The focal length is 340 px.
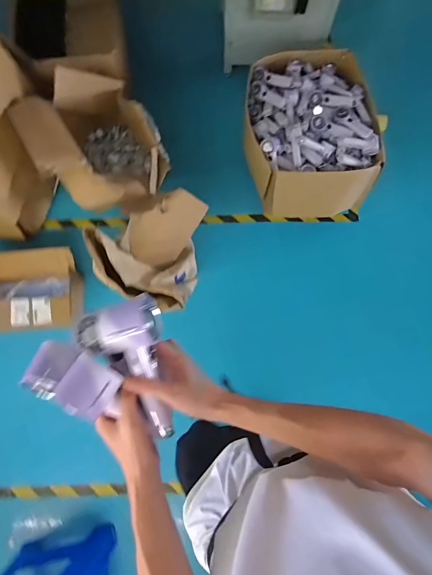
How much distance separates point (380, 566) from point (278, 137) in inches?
59.21

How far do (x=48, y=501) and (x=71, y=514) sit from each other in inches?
4.23

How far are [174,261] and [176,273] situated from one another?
58 millimetres

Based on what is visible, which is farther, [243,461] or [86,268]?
[86,268]

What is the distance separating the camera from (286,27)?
5.507 ft

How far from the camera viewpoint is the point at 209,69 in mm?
2251

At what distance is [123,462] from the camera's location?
438 millimetres

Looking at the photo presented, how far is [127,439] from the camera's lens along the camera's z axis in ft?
1.414

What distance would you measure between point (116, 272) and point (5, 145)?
26.43 inches

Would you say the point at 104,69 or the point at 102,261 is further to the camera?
the point at 104,69

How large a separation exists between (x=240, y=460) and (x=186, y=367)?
19.7cm

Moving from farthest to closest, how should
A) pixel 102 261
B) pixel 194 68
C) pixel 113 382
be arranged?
pixel 194 68 > pixel 102 261 > pixel 113 382

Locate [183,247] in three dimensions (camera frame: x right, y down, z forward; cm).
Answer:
(-14.3, -17.7, 149.5)

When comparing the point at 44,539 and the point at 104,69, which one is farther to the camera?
the point at 104,69

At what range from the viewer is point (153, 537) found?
40.8 centimetres

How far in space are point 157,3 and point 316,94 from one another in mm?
1236

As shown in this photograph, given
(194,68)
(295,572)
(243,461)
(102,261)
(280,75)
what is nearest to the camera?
(295,572)

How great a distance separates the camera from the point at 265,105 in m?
1.527

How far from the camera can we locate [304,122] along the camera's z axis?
59.28 inches

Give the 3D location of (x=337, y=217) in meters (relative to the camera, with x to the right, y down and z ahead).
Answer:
(0.620, -0.357, 1.751)

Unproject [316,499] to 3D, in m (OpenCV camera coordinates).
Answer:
(0.097, 0.203, 0.328)

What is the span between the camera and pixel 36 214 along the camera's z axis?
5.265 feet

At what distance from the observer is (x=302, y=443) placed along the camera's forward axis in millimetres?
429
